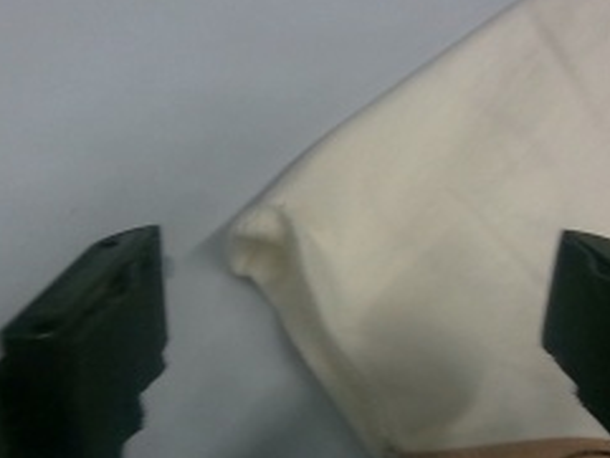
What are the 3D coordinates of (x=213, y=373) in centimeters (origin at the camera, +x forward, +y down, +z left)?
(12.2, 3.2, 2.0)

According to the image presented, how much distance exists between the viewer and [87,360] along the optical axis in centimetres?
6.7

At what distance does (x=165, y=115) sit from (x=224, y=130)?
0.016 m

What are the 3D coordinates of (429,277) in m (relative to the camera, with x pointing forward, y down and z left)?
(0.138, 0.012, -0.031)

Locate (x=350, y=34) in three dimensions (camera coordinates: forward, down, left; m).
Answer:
(0.171, -0.060, -0.014)

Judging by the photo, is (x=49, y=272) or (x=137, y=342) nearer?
(x=137, y=342)

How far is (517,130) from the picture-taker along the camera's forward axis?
0.533 ft

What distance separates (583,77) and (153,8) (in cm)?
13.5

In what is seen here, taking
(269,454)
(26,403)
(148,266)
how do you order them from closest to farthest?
1. (26,403)
2. (148,266)
3. (269,454)

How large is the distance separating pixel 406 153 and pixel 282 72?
0.043m

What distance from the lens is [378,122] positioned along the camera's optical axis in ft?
0.517

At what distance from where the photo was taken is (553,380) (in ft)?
0.426

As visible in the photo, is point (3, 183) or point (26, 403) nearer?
point (26, 403)

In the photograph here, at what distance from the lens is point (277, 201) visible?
142 millimetres

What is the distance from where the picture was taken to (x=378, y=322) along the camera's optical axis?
0.431 ft

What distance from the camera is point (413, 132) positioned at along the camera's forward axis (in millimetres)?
157

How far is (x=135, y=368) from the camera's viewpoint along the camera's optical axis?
8.2cm

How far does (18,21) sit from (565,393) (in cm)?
17.7

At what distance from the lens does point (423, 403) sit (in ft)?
0.407

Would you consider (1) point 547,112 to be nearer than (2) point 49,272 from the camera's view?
No

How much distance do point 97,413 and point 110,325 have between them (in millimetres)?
11

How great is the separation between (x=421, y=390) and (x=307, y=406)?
0.087 feet

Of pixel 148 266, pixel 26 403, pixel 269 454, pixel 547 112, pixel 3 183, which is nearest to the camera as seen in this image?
pixel 26 403
